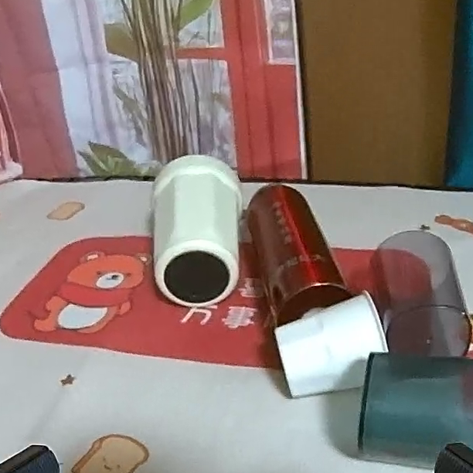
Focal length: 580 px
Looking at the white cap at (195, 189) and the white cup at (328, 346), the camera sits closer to the white cup.
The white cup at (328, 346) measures 6.8 centimeters across.
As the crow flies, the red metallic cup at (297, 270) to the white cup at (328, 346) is 8.1 centimeters.
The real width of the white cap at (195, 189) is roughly 7.2 centimeters.
